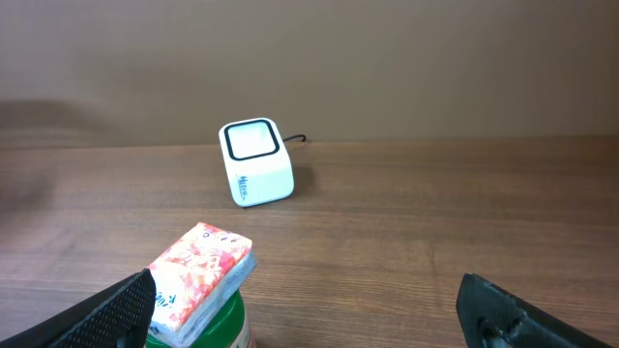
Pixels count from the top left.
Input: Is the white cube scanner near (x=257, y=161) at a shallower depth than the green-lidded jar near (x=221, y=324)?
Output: No.
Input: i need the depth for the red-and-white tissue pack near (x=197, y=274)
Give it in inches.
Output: Roughly 7.3 inches.
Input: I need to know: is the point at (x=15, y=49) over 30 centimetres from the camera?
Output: Yes.
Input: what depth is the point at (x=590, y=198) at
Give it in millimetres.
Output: Roughly 392 millimetres.
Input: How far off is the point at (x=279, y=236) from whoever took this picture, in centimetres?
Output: Roughly 38.2 centimetres.
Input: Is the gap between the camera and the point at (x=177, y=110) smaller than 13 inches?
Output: No.
